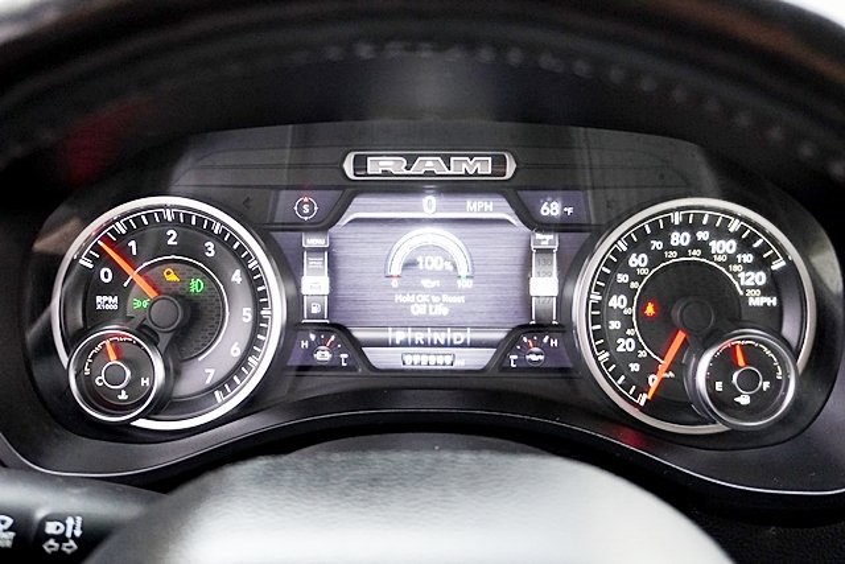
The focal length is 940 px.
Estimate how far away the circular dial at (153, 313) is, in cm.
46.5
